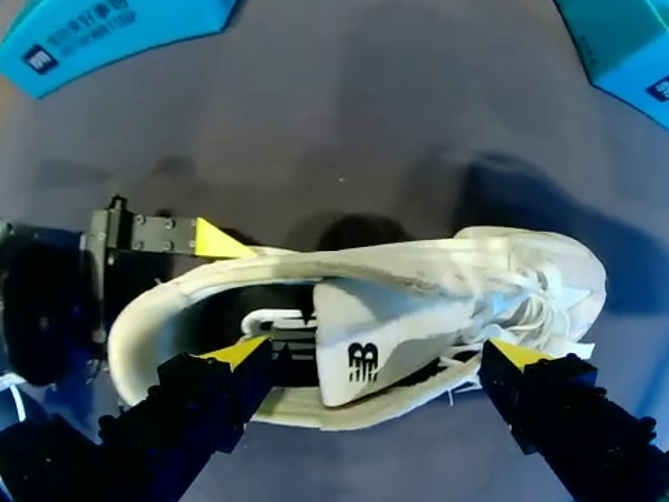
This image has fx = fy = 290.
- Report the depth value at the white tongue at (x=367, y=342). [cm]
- about 9.6 centimeters
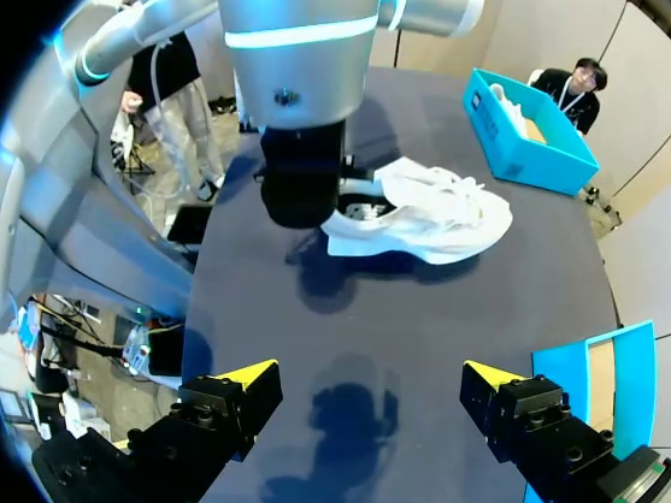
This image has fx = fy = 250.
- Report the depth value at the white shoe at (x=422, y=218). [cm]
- about 29.9 centimeters
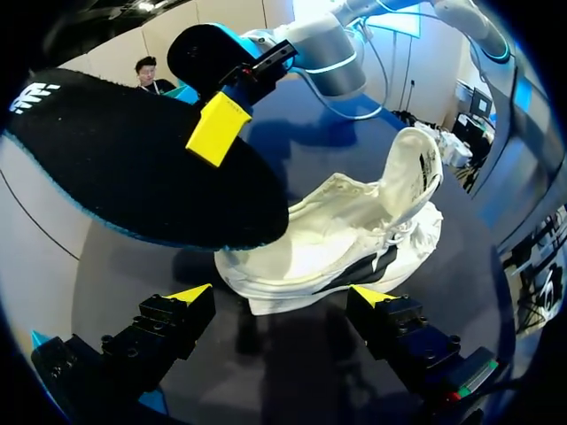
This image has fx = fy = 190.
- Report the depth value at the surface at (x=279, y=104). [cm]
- about 54.4 centimeters
